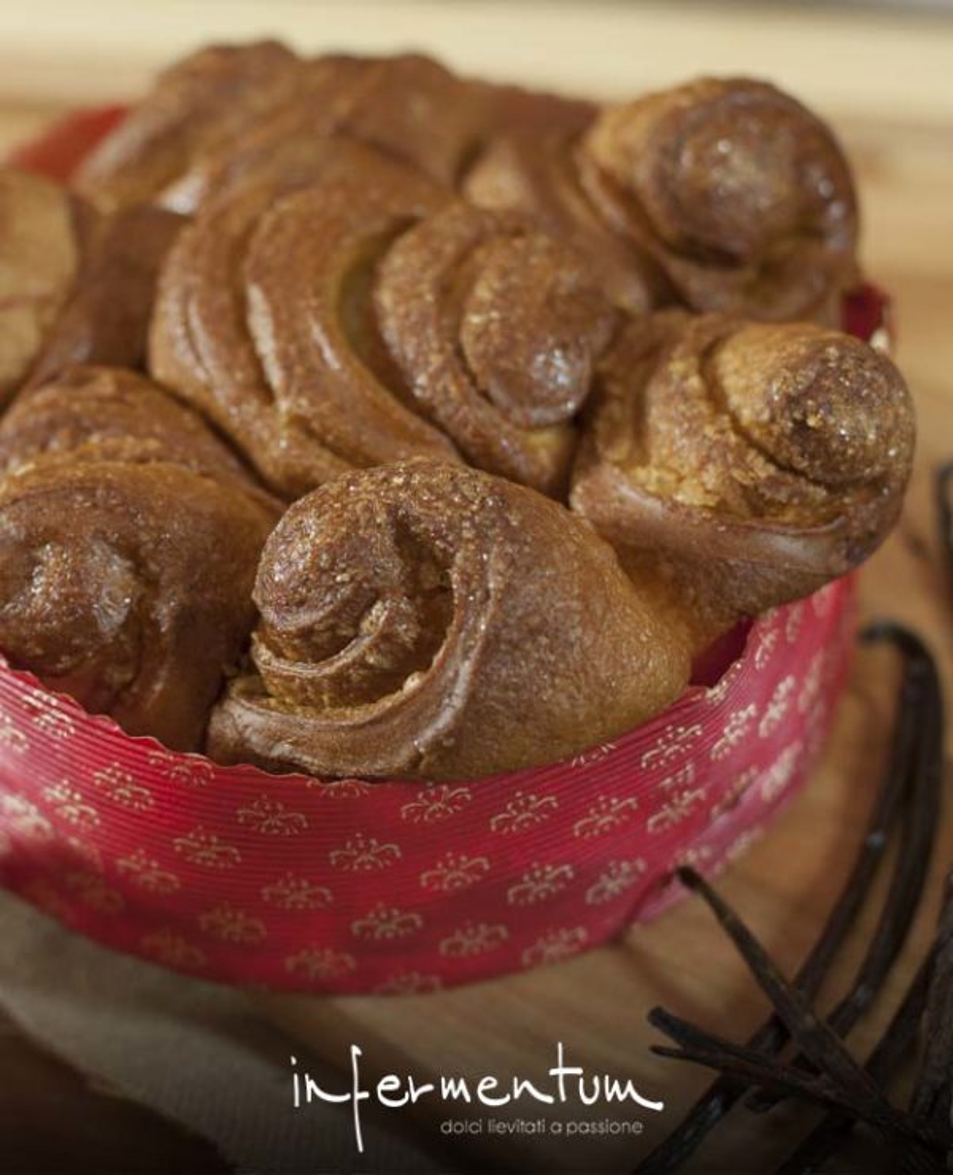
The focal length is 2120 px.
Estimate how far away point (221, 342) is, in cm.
49.9
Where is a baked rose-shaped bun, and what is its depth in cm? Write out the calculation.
Pixel: (442, 632)
Edges: (256, 642), (675, 623)
Apparent size = √((675 - 256)² + (642 - 623)²) = 419 px
True size ≈ 8.7 cm
Distance from the camera = focal length × true size / apparent size = 2120 × 8.7 / 419 = 44.0 cm
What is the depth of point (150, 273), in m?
0.542
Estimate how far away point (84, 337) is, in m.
0.530
